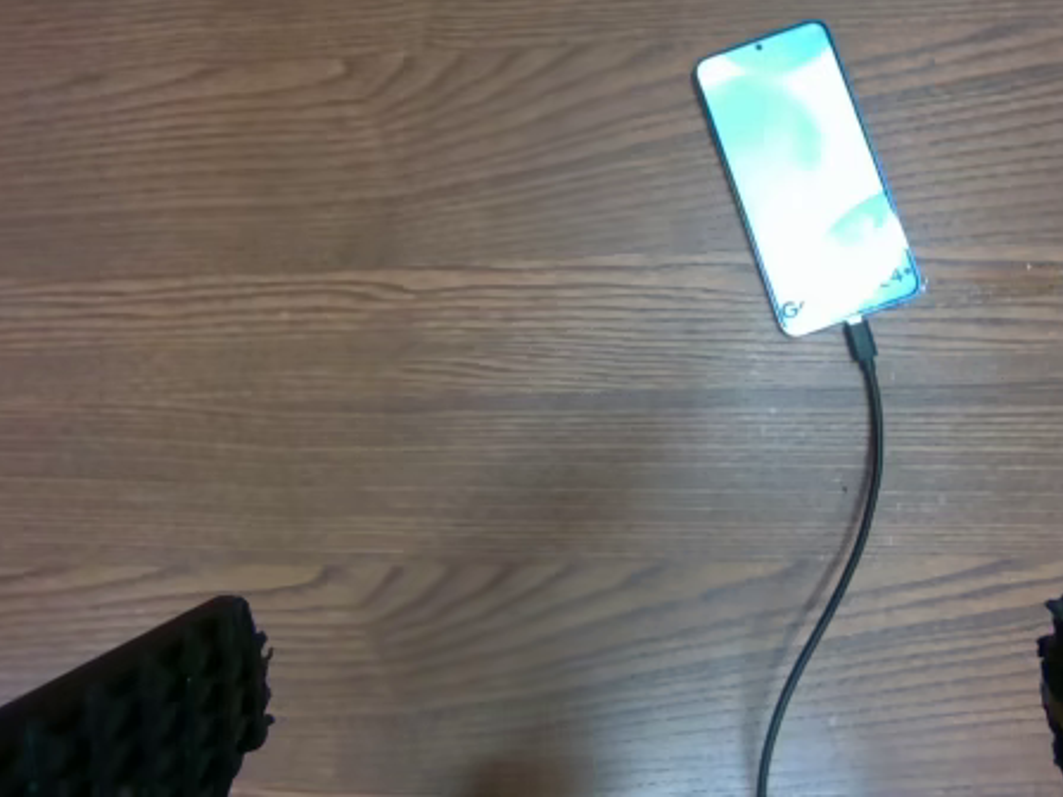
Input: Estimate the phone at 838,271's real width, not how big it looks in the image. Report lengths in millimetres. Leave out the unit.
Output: 75
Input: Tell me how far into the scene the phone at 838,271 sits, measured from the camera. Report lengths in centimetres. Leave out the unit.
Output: 40
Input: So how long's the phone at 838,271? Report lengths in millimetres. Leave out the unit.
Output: 156
